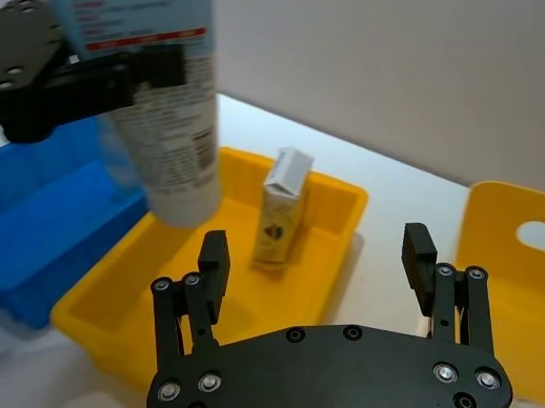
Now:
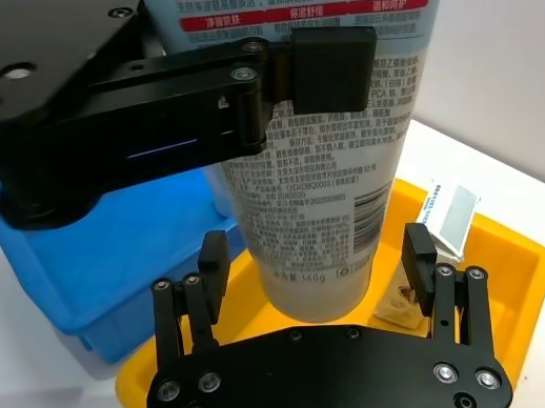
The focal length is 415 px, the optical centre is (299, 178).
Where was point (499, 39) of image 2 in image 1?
[328, 47]
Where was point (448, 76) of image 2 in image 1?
[299, 77]
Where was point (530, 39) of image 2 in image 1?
[349, 47]
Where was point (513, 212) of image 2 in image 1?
[353, 176]
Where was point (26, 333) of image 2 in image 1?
out of view
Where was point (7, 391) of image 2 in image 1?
out of view
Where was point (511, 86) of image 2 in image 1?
[343, 82]
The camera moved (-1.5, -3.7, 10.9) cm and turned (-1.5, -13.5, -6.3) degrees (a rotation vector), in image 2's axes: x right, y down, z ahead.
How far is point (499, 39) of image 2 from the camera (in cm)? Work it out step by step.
Same point in image 1: (328, 47)
Lens distortion: small
With the camera's turn undone = (328, 47) rotated by (1.5, 13.5, 6.3) degrees = (446, 38)
Shift in x = 446 - 499 = -53 px
Pixels from centre = 446 - 299 = 147 px
Depth = (focal length * move right - pixels from centre * move ahead) / shift = (415 * (-1.5) - 147 * 10.9) / (-53) = (-622.5 - 1602.3) / (-53) = -2224.8 / (-53) = 42.0 cm
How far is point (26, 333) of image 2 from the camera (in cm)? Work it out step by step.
Same point in image 1: out of view, so can't triangulate
Estimated depth ~ 31.6 cm
